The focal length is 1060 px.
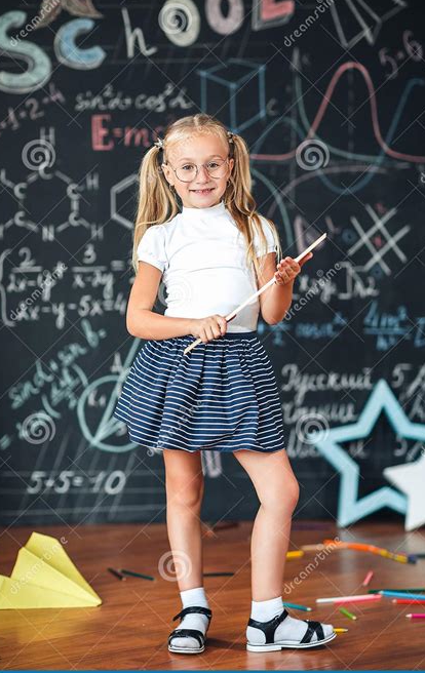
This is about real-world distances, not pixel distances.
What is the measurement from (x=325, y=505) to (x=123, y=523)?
27.9 inches

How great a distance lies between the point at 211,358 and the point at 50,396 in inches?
58.3

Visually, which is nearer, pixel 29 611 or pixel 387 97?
pixel 29 611

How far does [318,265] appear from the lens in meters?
3.71

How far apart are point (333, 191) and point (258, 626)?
1811mm

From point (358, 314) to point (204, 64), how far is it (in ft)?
3.35

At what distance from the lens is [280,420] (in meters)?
2.40

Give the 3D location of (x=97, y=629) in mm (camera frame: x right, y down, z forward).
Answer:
(-275, 698, 2541)

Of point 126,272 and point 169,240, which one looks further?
point 126,272

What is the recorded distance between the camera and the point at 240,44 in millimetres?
3668

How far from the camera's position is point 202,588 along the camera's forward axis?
8.04ft

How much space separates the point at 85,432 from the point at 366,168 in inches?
53.0

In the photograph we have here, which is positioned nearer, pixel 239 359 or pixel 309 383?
pixel 239 359

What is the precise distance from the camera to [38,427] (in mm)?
3703

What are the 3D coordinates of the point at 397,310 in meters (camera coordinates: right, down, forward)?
(0.65, -0.09, 3.74)

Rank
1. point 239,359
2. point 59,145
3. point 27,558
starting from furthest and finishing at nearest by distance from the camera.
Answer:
point 59,145, point 27,558, point 239,359

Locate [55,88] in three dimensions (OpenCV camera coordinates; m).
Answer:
(-0.54, -0.85, 3.65)

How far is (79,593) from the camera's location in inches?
109

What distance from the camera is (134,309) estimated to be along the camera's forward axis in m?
2.41

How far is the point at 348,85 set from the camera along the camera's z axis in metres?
3.68

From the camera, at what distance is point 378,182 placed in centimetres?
371

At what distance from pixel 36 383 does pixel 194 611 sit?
1.49m

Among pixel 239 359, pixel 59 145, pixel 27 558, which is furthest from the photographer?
pixel 59 145
